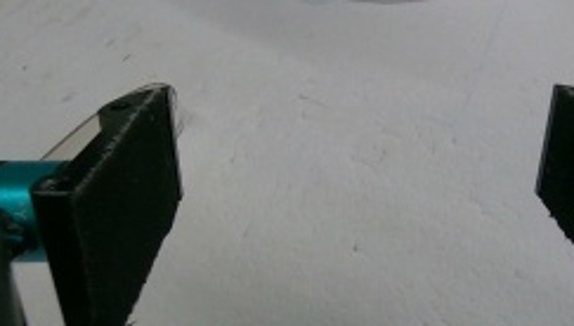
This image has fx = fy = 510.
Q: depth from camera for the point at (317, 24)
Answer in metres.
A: 0.247 metres
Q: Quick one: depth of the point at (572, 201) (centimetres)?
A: 9.9 centimetres
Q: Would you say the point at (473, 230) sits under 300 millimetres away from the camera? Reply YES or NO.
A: YES
